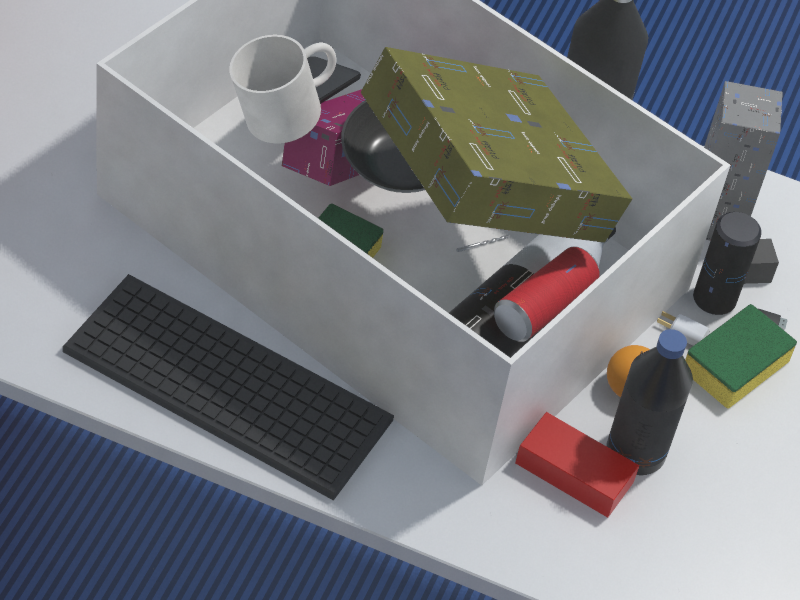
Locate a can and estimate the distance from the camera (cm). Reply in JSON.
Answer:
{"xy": [727, 263], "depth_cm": 248.7}

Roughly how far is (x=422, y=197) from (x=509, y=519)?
47.1 centimetres

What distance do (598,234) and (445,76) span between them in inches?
9.62

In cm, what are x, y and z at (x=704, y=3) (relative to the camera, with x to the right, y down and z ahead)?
(60.4, -58.8, 426.2)

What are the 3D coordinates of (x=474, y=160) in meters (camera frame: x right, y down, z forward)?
(0.078, -0.147, 2.259)

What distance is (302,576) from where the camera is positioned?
332.4 centimetres

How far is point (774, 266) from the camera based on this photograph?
2581 mm

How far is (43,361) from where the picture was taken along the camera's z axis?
2.413 m

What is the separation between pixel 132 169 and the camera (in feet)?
8.166

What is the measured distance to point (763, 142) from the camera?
2.497m

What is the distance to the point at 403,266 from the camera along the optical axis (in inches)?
100.58

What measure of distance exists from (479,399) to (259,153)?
533 millimetres

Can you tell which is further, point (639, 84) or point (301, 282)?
point (639, 84)

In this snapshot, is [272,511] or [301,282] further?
[272,511]

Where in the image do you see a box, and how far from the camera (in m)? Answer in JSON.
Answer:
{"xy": [577, 464], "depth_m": 2.358}

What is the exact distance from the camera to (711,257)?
8.204ft

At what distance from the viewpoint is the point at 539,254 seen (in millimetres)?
2471

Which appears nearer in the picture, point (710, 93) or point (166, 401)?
point (166, 401)

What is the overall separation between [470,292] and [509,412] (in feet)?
0.923
